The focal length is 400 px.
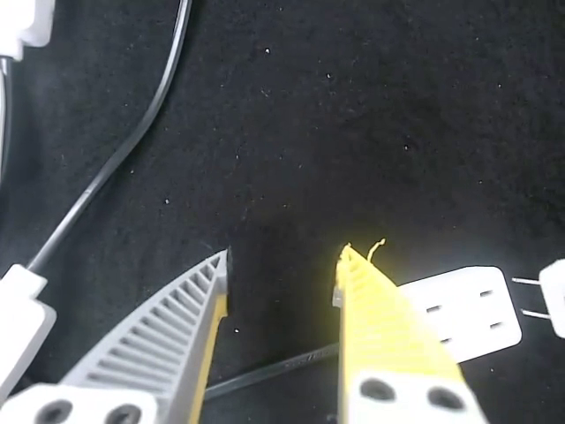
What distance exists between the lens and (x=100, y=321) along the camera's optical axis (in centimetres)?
14.9

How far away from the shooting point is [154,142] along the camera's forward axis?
16.6 centimetres

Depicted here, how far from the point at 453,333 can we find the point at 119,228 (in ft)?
0.430

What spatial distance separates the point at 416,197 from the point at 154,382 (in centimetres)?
13.6

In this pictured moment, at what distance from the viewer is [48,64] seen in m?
0.166

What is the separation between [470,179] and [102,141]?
0.524 ft

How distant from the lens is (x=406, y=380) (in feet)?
0.242

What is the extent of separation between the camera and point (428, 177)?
0.179 meters

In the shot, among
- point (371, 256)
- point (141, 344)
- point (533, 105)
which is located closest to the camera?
point (141, 344)

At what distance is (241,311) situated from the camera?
15.7cm

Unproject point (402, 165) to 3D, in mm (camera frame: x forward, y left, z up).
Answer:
(179, -58, 18)

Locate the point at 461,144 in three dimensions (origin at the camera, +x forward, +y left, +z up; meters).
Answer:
(0.185, -0.087, 0.028)

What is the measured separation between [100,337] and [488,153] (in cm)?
18.2

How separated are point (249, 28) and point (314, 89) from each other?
4.1 cm

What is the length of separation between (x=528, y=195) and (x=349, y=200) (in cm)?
8.5

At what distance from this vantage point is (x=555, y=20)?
208 millimetres

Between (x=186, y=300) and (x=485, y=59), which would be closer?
(x=186, y=300)

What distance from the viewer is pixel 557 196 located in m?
0.186

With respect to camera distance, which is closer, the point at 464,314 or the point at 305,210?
the point at 464,314

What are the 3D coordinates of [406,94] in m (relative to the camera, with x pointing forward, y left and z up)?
(0.187, -0.062, 0.051)

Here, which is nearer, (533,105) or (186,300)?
(186,300)

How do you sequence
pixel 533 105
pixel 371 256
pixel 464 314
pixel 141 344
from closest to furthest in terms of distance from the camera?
pixel 141 344 → pixel 464 314 → pixel 371 256 → pixel 533 105

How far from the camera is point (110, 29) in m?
0.173
